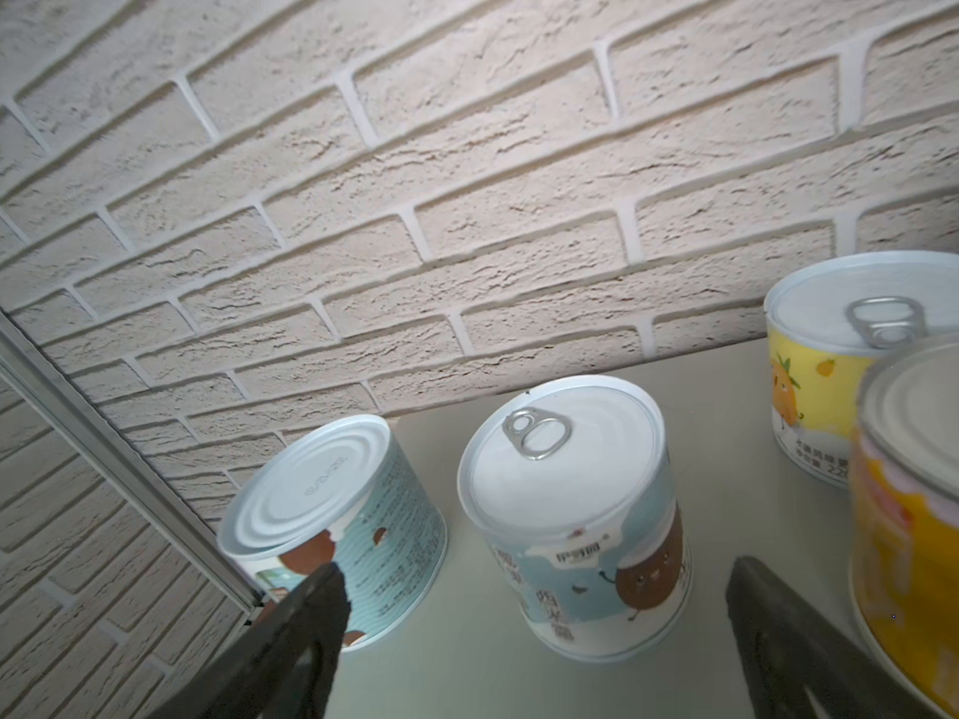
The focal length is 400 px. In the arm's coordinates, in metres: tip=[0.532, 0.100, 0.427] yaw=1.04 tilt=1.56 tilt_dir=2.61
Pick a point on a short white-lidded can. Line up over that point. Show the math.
Short white-lidded can: at (334, 503)
Where the gripper would land: (546, 608)
Error right in the picture ≈ -0.086 m
Error up in the picture ≈ 0.057 m
Picture right, in the arm's axes = (cos(yaw), sin(yaw)) = (cos(1.04), sin(1.04)) = (0.506, 0.862)
Picture up, in the arm's axes = (-sin(yaw), cos(yaw)) = (-0.862, 0.506)
Move = error right · picture right + error up · picture up = -0.086 · (0.506, 0.862) + 0.057 · (-0.862, 0.506) = (-0.093, -0.045) m
Target = tip + move = (0.532, 0.100) + (-0.093, -0.045) = (0.439, 0.055) m
Distance to move = √((-0.093)² + (-0.045)²) = 0.103 m
Lined up to begin with (within 0.02 m)? 0.103 ≥ 0.02, so no
